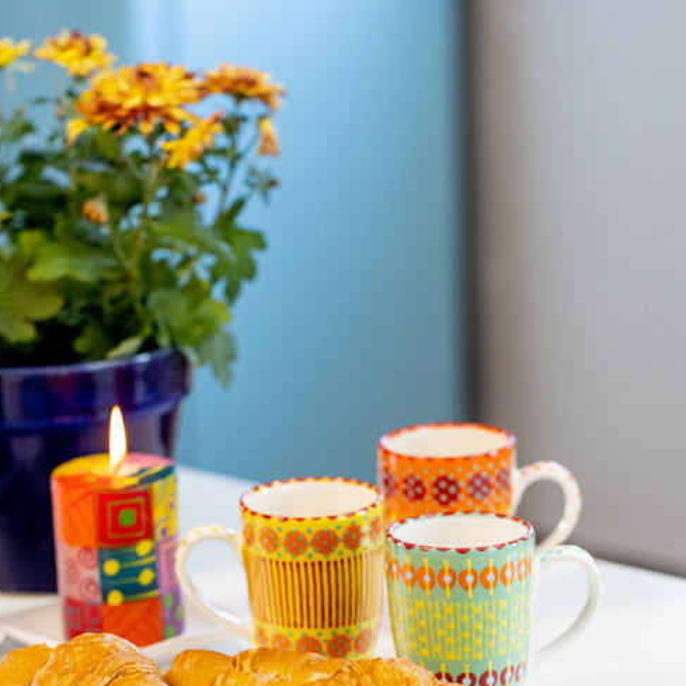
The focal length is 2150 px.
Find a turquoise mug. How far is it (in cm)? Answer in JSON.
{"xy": [474, 596], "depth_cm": 109.3}
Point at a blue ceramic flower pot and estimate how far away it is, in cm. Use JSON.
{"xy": [25, 448], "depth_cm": 135.3}
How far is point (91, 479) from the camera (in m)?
1.23
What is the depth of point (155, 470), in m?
1.24
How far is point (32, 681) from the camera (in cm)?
106.1
